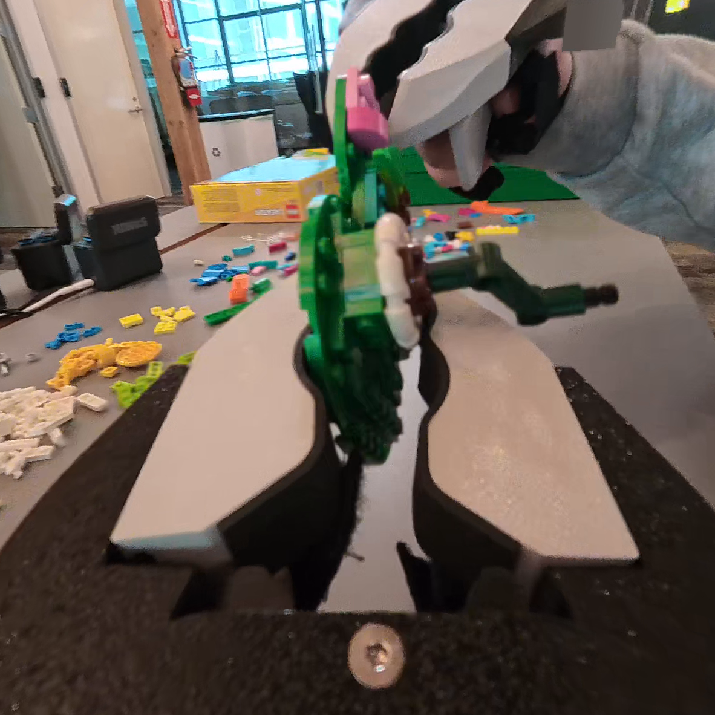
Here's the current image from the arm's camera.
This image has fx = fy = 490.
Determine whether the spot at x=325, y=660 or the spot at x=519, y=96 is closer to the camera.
The spot at x=325, y=660.
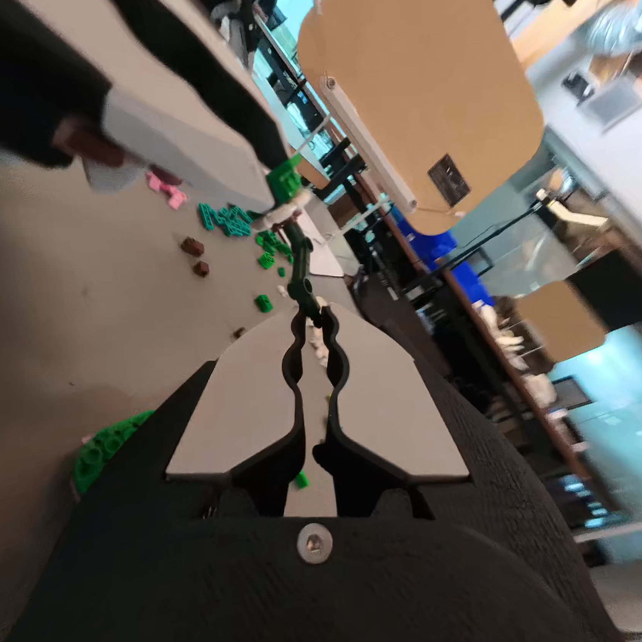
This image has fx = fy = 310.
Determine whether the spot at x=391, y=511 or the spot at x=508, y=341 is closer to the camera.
The spot at x=391, y=511.
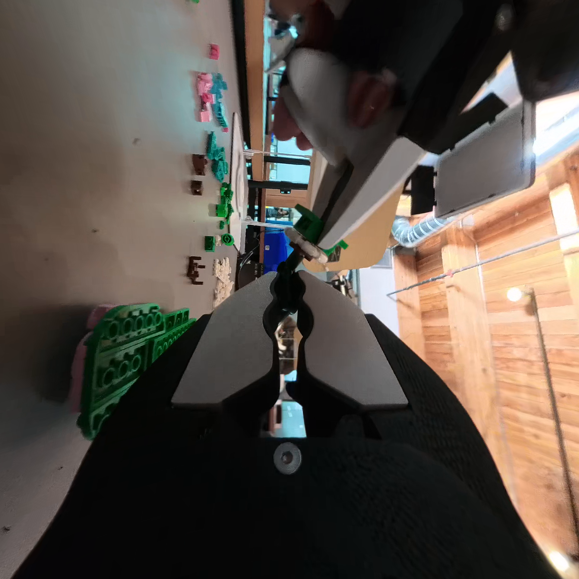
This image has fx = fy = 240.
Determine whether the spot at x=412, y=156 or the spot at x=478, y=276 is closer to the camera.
The spot at x=412, y=156.
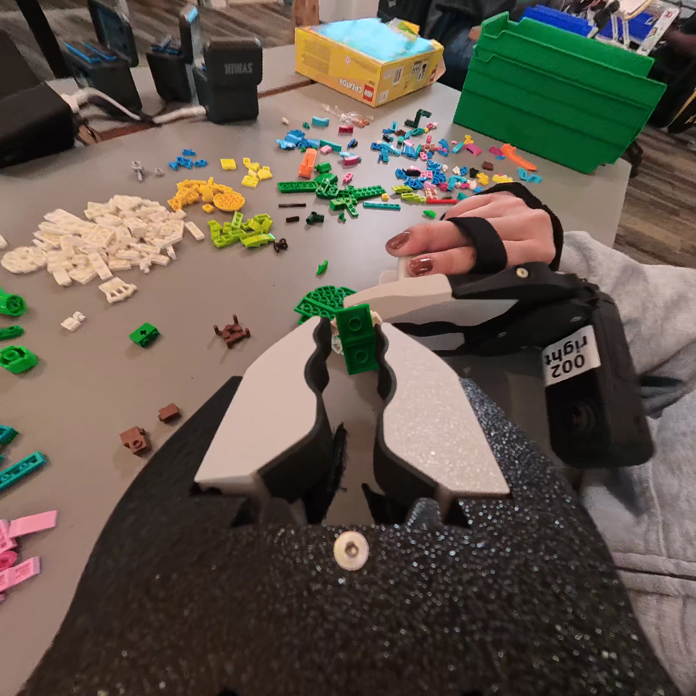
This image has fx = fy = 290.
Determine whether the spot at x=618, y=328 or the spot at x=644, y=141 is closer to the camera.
The spot at x=618, y=328.
